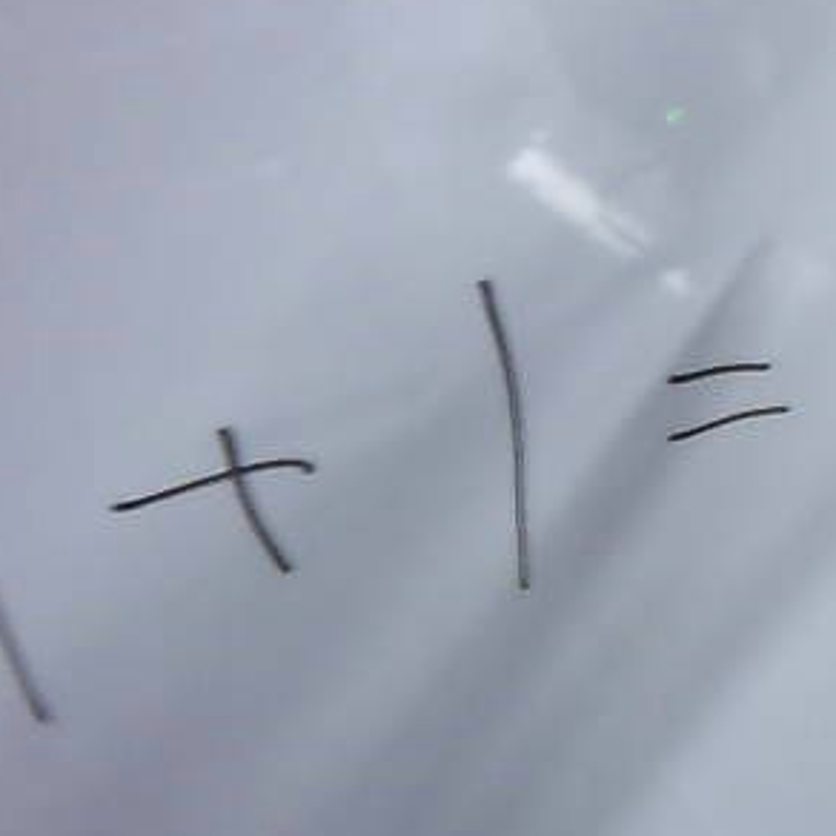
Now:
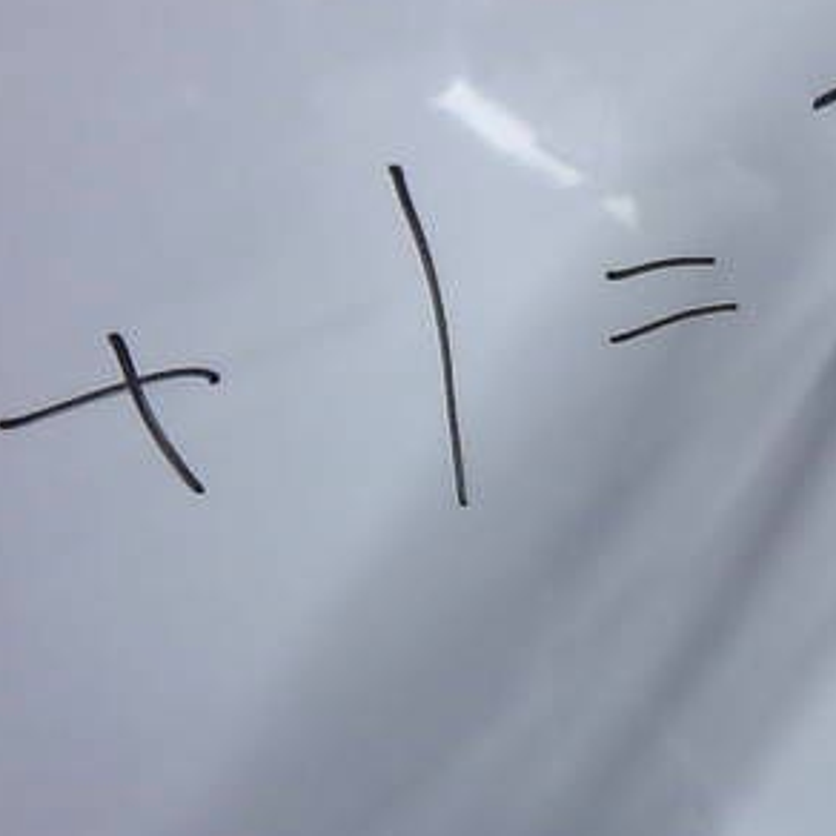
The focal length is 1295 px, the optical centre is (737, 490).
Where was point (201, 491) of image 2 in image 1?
[290, 571]
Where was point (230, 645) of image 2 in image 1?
[303, 713]
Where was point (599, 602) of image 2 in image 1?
[646, 681]
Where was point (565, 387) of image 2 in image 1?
[624, 481]
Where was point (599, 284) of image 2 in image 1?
[662, 387]
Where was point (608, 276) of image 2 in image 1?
[671, 380]
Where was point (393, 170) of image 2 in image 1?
[481, 285]
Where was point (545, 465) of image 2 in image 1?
[602, 552]
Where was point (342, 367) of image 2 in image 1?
[422, 460]
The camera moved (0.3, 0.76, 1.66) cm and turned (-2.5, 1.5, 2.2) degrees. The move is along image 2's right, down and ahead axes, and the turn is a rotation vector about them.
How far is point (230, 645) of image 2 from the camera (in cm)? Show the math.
Same point in image 1: (303, 713)
Lens distortion: small
Corrected for the turn = (303, 713) rotated by (2.5, -1.5, -2.2) degrees = (276, 674)
Parallax in x = 276 − 230 = 46 px
Pixels from centre = 276 − 737 = -461 px
Depth = (focal length × move right − pixels from centre × move ahead) ÷ parallax = (1295 × 0.3 − (-461) × 1.66) ÷ 46 = (388.5 − (-765.26)) ÷ 46 = 1153.76 ÷ 46 = 25.1 cm
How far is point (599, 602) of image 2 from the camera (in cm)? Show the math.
Same point in image 1: (646, 681)
Lens distortion: small
Corrected for the turn = (646, 681) rotated by (2.5, -1.5, -2.2) degrees = (619, 628)
Parallax in y = 628 − 602 = 26 px
Pixels from centre = 628 − 490 = 138 px
Depth = (focal length × move down − pixels from centre × move ahead) ÷ parallax = (1295 × 0.76 − 138 × 1.66) ÷ 26 = (984.2 − 229.08) ÷ 26 = 755.12 ÷ 26 = 29.0 cm
